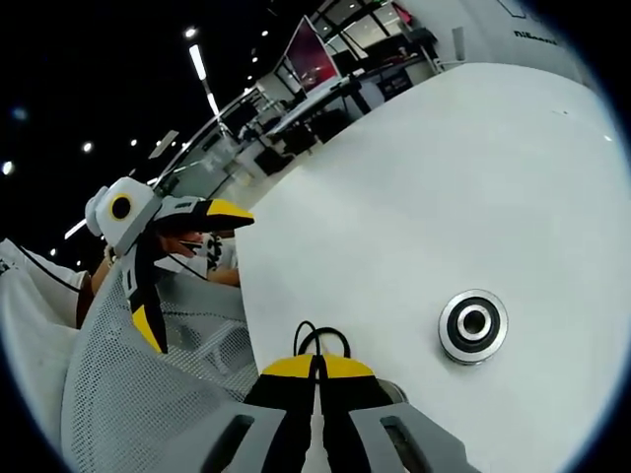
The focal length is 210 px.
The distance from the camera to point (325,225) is 245 mm.
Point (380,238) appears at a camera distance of 183 mm.
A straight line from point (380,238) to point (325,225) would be 80 mm long.
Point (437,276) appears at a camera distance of 130 mm.
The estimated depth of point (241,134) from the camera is 2826 mm.
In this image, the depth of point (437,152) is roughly 206 mm.
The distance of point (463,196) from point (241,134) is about 3531 mm.
